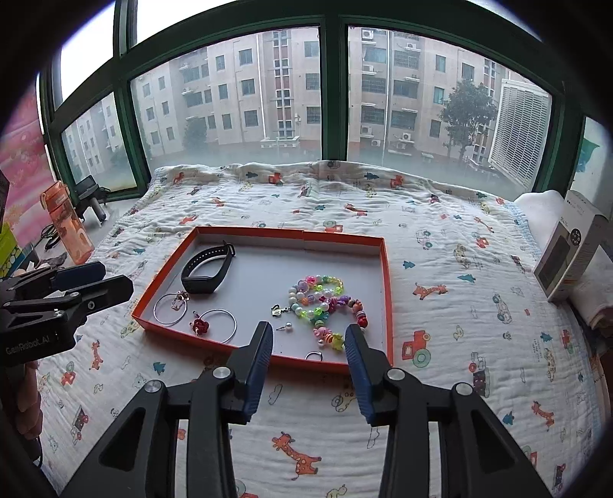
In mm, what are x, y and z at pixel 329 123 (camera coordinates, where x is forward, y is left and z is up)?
(428, -45, 296)

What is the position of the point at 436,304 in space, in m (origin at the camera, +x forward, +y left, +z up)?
(0.265, -0.164, -0.050)

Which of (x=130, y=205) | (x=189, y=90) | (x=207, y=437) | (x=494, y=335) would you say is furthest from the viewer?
(x=130, y=205)

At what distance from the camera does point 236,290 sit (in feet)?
0.968

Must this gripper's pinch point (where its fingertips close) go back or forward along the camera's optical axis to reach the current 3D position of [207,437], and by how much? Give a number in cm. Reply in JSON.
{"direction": "back", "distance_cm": 8.3}

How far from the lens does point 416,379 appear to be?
0.232ft

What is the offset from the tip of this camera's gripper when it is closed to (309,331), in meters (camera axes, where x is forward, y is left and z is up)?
(0.120, -0.001, -0.035)

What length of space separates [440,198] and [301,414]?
489 mm

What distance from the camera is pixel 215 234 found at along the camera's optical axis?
0.365 meters

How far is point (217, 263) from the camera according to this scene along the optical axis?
1.099 ft

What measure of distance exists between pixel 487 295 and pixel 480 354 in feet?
0.343

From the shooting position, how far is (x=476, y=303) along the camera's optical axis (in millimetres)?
258

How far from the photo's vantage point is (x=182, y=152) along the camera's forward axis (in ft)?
1.817

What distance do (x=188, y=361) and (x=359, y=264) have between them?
253 mm

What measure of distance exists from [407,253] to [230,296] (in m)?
0.262

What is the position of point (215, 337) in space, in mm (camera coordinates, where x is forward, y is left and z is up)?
(244, 105, -82)

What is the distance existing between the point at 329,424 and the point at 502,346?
0.229m

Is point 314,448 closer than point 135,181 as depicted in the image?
Yes

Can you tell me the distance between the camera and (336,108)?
0.404 meters

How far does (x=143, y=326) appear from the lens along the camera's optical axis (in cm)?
23.9

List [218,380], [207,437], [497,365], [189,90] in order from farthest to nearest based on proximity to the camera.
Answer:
[189,90] > [497,365] > [218,380] > [207,437]

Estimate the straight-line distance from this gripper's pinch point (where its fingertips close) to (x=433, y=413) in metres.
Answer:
0.082

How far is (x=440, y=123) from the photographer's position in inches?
15.95

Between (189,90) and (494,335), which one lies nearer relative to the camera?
(494,335)

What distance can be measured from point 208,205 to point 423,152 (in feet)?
1.661

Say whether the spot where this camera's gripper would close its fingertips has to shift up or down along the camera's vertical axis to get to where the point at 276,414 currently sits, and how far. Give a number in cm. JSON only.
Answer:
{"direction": "down", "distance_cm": 10.0}

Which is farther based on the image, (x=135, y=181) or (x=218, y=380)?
(x=135, y=181)
